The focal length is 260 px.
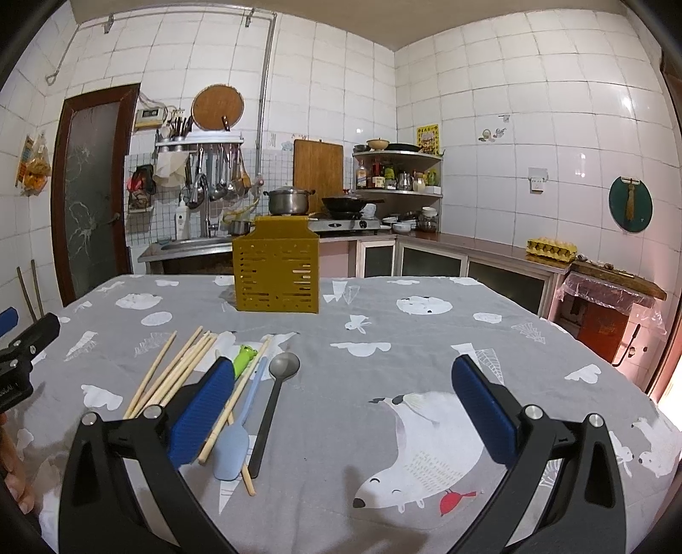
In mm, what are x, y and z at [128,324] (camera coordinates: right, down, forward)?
(-373, 79, 344)

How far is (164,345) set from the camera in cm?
30.8

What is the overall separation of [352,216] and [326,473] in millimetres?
1662

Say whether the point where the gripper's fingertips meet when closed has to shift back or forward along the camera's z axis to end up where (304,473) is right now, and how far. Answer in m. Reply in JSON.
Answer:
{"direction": "forward", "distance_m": 0.027}

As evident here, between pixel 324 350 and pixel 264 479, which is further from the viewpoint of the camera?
pixel 324 350

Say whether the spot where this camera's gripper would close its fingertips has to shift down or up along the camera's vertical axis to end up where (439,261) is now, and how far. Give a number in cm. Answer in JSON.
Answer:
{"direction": "up", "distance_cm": 14.6}

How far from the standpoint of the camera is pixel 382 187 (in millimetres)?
2013

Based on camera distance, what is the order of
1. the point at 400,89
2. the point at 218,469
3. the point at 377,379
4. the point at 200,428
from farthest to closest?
the point at 400,89 → the point at 377,379 → the point at 218,469 → the point at 200,428

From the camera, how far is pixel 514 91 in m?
1.22

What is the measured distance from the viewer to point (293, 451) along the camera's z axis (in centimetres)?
17.7

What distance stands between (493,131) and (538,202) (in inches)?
24.66

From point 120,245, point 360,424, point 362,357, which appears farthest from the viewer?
point 120,245

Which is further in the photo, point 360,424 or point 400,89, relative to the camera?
point 400,89

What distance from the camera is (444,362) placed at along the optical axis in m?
0.30

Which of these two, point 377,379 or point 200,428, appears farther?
point 377,379

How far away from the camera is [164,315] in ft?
1.31

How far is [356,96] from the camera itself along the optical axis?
1920 millimetres

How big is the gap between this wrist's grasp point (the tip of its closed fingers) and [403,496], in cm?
12.4

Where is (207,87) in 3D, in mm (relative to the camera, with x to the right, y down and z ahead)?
(-911, -1306, 1250)

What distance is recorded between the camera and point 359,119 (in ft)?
6.57

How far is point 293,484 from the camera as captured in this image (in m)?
0.14

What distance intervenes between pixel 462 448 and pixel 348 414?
0.363 ft

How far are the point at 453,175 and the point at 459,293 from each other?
169.3cm

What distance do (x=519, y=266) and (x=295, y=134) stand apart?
1722 millimetres

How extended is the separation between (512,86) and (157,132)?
2460 mm

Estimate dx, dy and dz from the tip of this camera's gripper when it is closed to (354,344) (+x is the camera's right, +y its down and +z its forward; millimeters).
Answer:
(17, 52, 225)

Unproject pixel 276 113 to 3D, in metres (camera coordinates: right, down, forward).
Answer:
(-0.479, -1.218, 1.605)
